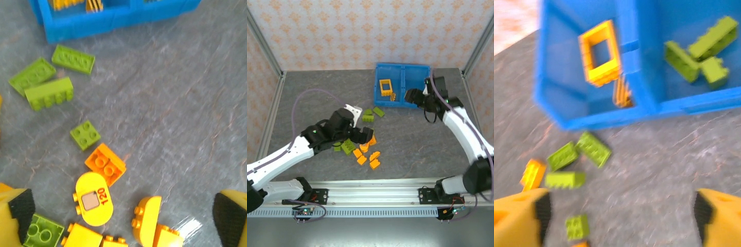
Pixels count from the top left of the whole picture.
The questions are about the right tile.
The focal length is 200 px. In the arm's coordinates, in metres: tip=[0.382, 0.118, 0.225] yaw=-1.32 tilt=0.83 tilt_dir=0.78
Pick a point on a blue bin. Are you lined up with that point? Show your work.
Blue bin: at (610, 120)
Where the gripper would land if lowered vertically: (696, 179)
Error right in the picture ≈ -0.101 m
Error up in the picture ≈ 0.082 m
Picture right, in the arm's axes = (cos(yaw), sin(yaw)) = (cos(-1.32), sin(-1.32)) = (0.248, -0.969)
Picture up, in the arm's axes = (-sin(yaw), cos(yaw)) = (0.969, 0.248)
Move = error right × picture right + error up × picture up = -0.101 × (0.248, -0.969) + 0.082 × (0.969, 0.248) = (0.054, 0.118) m
Target = tip + move = (0.382, 0.118) + (0.054, 0.118) = (0.436, 0.236) m
Length of the move = √(0.054² + 0.118²) = 0.130 m
Lined up (within 0.02 m)? 0.130 ≥ 0.02, so no
